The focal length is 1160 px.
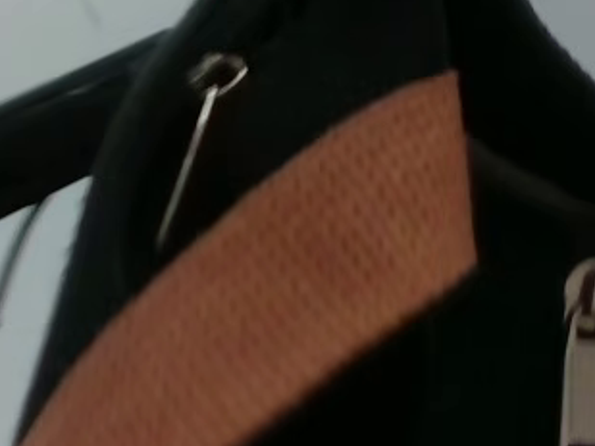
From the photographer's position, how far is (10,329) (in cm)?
85.0

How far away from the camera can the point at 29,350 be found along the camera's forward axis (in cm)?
85.9

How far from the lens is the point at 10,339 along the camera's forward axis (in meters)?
0.850

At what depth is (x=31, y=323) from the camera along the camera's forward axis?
0.861 m

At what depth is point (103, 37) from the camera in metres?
0.900

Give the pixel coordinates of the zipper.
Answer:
(580,370)
